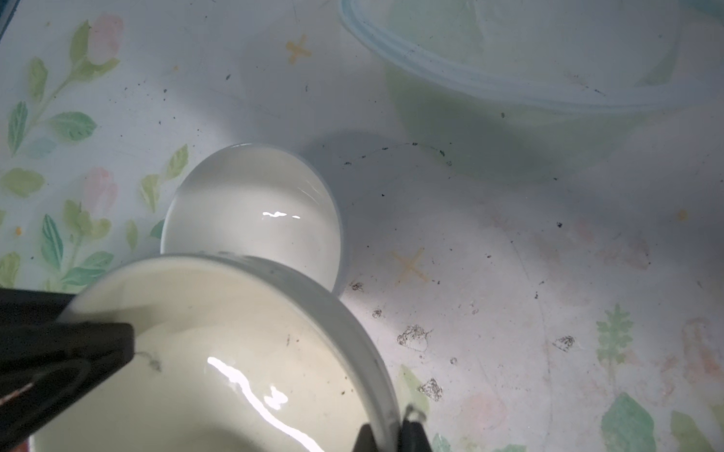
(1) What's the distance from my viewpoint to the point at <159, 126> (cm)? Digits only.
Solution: 30.7
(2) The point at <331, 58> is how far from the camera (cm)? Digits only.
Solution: 27.3
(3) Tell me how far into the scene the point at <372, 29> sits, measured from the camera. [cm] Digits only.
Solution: 26.7
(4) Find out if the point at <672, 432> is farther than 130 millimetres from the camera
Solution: yep
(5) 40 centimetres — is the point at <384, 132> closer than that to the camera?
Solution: yep
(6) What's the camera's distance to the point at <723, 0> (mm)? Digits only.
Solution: 211
